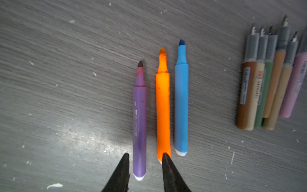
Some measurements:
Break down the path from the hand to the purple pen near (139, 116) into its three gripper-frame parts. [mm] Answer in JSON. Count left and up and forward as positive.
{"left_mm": 7, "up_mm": 18, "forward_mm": 33}

